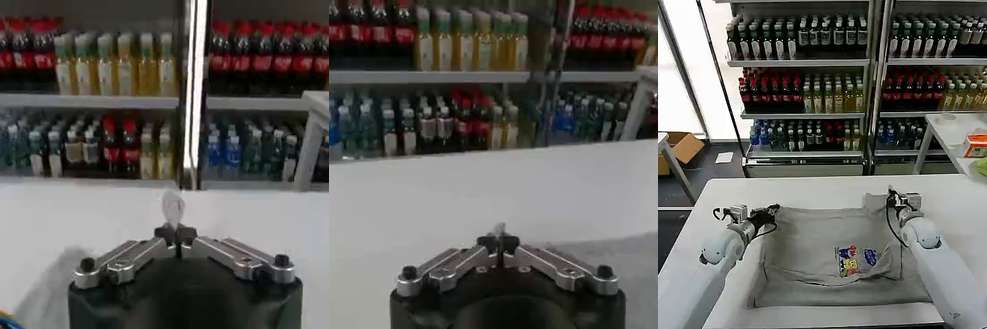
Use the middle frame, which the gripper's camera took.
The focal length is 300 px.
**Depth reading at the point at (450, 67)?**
108.4 cm.

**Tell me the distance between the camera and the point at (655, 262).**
26.6 cm.

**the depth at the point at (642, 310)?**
22.2 cm.

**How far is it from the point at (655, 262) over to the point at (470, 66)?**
98.1 cm.

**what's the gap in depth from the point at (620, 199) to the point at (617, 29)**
89.5 cm.

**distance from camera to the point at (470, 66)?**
110.4 cm.

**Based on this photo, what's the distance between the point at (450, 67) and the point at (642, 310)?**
101.6 cm.

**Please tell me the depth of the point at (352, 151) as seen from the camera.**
110.1 cm.

